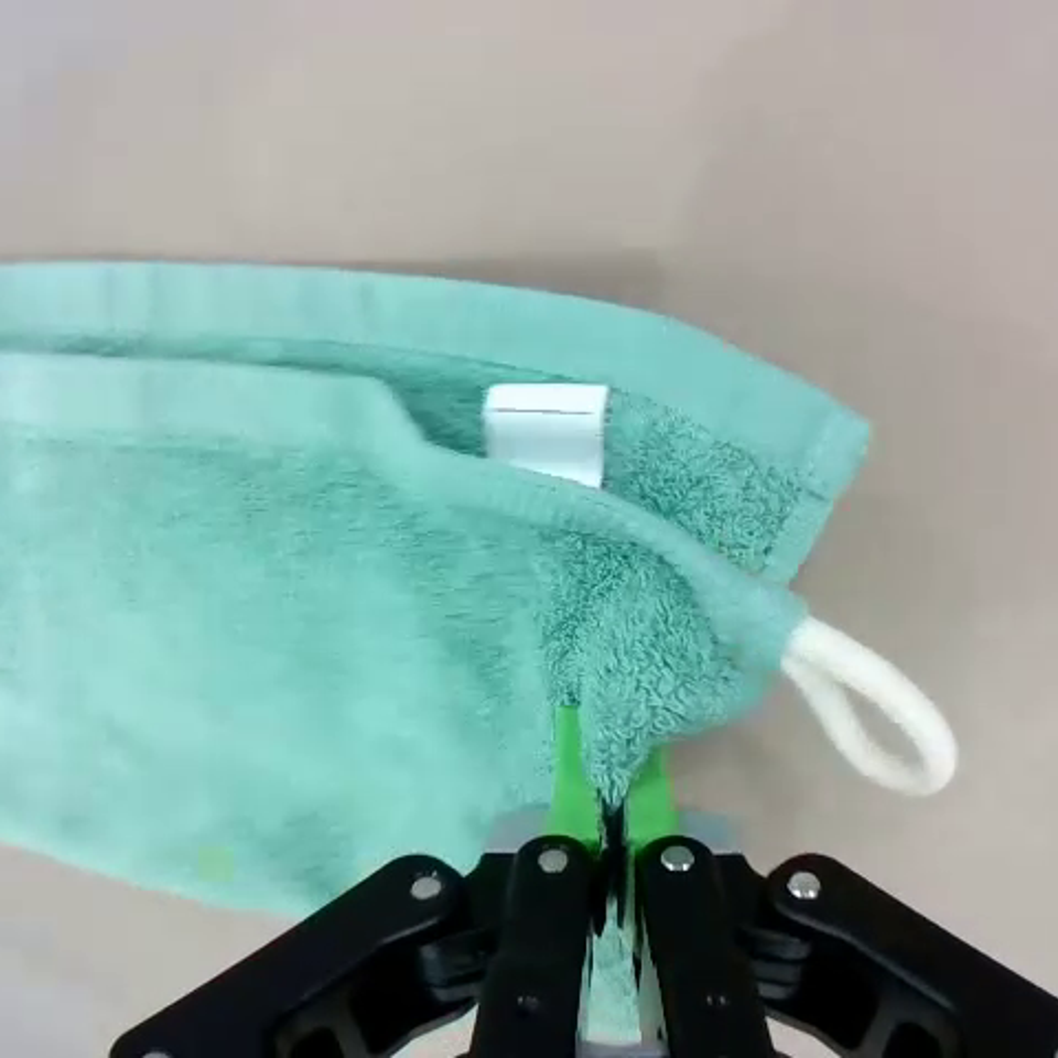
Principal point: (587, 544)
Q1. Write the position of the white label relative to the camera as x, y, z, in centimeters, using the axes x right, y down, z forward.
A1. (-0.9, -2.3, 15.9)

